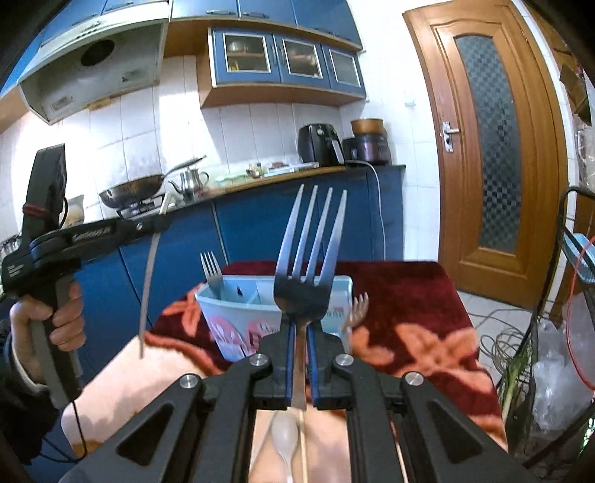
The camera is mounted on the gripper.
[request] More than 200 centimeters between the camera and the surface at 188,284? Answer in JSON.
[reply] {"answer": false}
[request] Is the surface at 367,380 in excess of 4 centimeters from the lens? Answer in JSON.
[reply] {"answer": true}
[request] How far does the surface at 434,190 lie from the point of view of this shot in cm? Answer in JSON.
[reply] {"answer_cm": 122.6}
[request] Please report the distance between the lens and the surface at 466,292. [cm] Answer in JSON.
[reply] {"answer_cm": 116.9}
[request] Taking depth into account, what's the distance between the surface at 188,284 and the surface at 434,190 in cm? Answer in JSON.
[reply] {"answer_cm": 145.8}
